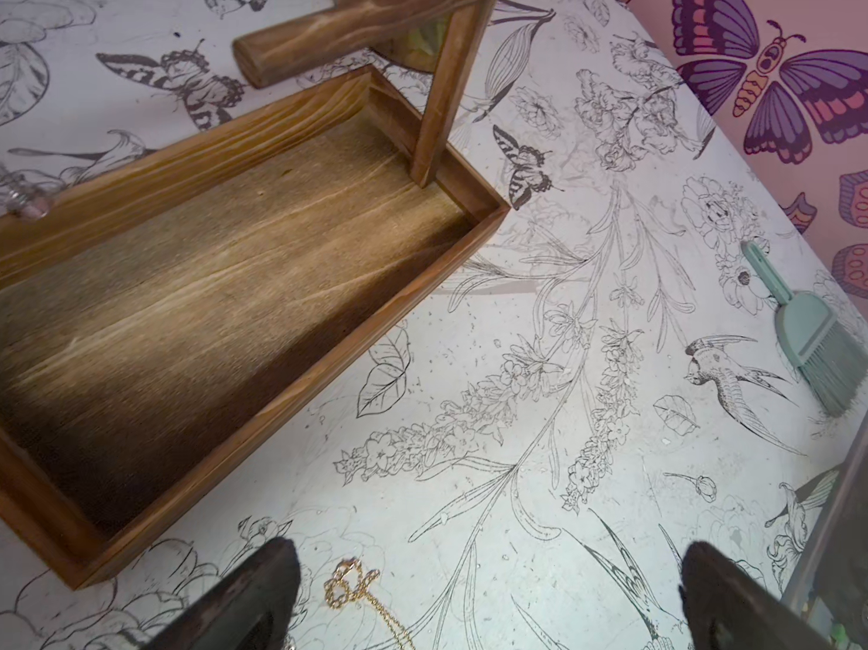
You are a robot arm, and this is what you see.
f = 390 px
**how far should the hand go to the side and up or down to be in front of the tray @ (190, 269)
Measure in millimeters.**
left by 181 and up by 16

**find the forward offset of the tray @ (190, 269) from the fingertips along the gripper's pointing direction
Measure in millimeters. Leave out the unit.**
168

